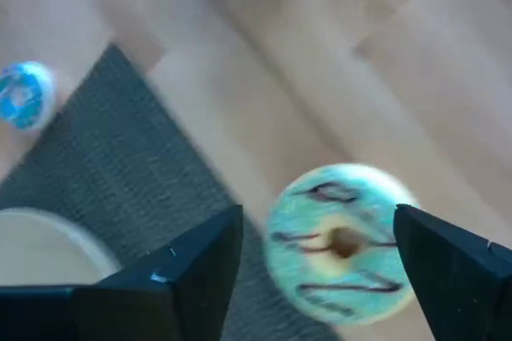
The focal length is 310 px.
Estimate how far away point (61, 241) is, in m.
0.222
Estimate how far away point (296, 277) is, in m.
0.158
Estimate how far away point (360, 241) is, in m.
0.149
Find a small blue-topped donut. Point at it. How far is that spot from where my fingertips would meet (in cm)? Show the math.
Where the fingertips would meet: at (325, 223), depth ~ 10.9 cm
Small blue-topped donut: at (25, 86), depth ~ 23.1 cm
Ahead = object depth - fingertip depth = 23.1 - 10.9 = 12.2 cm
Right of the fingertips ~ -21.4 cm
Down from the fingertips ~ -8.2 cm
Distance = sqrt(ahead**2 + right**2 + down**2) = sqrt(12.2**2 + (-21.4)**2 + (-8.2)**2) = 26.0 cm
